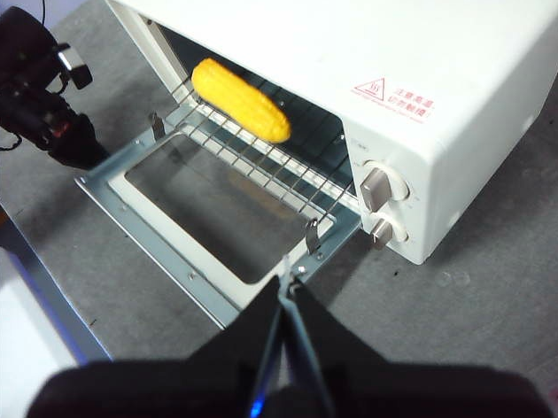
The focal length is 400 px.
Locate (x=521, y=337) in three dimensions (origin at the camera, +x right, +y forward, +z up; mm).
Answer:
(207, 340, -110)

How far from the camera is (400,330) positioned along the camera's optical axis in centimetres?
36.8

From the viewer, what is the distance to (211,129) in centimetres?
54.3

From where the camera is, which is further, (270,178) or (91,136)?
(91,136)

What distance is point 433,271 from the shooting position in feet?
1.261

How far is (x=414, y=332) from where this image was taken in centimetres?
36.4

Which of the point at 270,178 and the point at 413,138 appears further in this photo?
the point at 270,178

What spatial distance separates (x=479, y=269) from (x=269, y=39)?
279 millimetres

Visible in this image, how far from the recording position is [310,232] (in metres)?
0.402

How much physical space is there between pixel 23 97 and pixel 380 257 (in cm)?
40.4

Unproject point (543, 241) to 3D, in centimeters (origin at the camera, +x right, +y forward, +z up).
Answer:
(24.7, 37.1, -3.0)

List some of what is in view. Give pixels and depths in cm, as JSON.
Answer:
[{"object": "corn", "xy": [239, 101], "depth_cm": 37.8}]

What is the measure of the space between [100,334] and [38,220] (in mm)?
208

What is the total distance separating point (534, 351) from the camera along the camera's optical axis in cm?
33.3

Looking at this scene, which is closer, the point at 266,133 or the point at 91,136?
the point at 266,133

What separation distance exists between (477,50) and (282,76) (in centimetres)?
12.0

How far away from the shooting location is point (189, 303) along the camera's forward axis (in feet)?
1.428

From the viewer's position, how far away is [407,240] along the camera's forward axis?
0.329 meters
